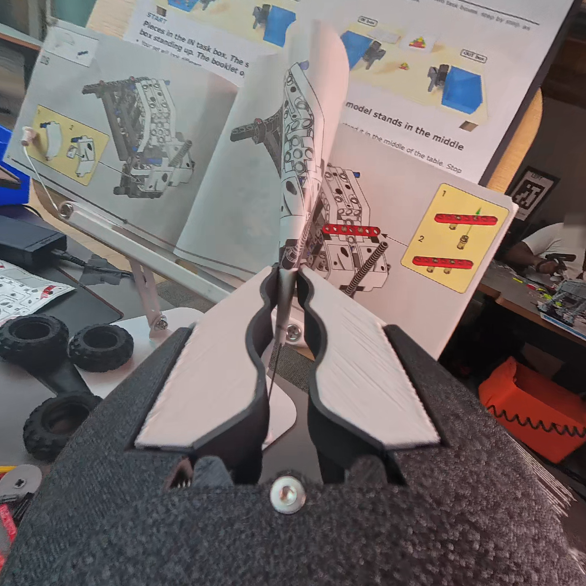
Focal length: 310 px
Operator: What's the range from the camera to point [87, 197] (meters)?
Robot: approximately 0.228 meters
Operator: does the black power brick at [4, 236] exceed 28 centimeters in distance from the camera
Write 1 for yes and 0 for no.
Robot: 1
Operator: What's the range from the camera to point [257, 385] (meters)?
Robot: approximately 0.075 meters
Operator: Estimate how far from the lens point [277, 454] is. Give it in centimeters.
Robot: approximately 30.0 centimeters
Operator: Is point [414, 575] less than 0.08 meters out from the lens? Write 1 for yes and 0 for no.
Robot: 1
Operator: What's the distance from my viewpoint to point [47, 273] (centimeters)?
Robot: approximately 40.5 centimeters
